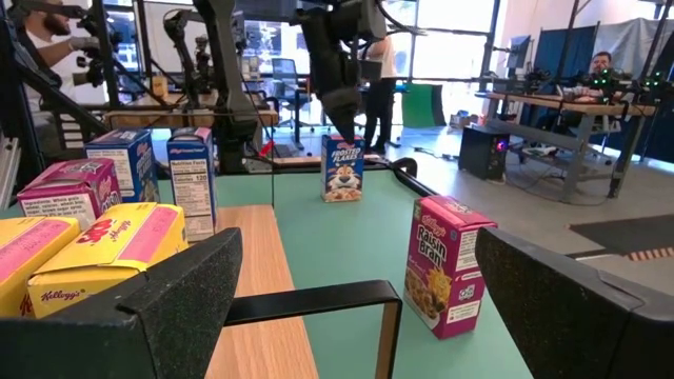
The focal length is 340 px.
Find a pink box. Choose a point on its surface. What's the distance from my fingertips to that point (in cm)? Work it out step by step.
Where the fingertips would meet: at (367, 247), depth ≈ 10.9 cm
Pink box: at (443, 277), depth ≈ 31.7 cm
Ahead = object depth - fingertip depth = 31.7 - 10.9 = 20.8 cm
Right of the fingertips ≈ 9.1 cm
Down from the fingertips ≈ 6.3 cm
Total distance = sqrt(ahead^2 + right^2 + down^2) = sqrt(20.8^2 + 9.1^2 + 6.3^2) = 23.6 cm
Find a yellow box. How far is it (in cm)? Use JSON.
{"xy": [134, 236], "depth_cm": 15.5}
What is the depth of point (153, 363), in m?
0.064
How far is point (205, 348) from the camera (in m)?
0.084
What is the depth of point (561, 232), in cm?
261.2
